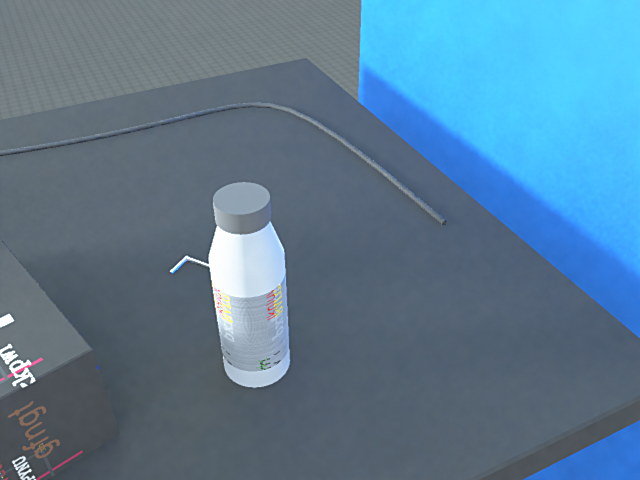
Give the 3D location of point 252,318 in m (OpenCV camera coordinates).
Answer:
(-0.038, 0.044, 0.375)

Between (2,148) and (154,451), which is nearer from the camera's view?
(154,451)

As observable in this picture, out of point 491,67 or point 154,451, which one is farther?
point 491,67

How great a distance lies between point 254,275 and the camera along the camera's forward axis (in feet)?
1.170

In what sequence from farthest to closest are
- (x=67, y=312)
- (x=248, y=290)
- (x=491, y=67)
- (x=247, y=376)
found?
(x=491, y=67)
(x=67, y=312)
(x=247, y=376)
(x=248, y=290)

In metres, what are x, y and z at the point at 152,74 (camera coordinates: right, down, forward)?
(-0.665, -0.657, 2.627)

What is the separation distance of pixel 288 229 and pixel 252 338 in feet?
0.552

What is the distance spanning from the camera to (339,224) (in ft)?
1.784

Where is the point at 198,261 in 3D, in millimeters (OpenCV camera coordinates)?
(-92, 16, 503)

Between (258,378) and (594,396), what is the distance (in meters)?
0.206

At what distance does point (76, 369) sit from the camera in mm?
339

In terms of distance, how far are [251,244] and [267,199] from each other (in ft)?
0.083

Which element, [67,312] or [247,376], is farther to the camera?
[67,312]

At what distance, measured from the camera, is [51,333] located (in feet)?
1.142

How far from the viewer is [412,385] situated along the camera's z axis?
1.353 feet

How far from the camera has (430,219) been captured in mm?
548

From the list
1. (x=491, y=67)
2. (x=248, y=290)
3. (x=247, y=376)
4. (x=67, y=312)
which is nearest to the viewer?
(x=248, y=290)

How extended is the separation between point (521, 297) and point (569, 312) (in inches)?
1.32

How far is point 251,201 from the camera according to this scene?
1.136 feet

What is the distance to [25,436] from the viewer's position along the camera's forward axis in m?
0.337

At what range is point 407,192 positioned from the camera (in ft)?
1.878

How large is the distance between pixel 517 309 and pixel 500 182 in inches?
9.11

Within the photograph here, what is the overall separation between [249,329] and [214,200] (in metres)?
0.081
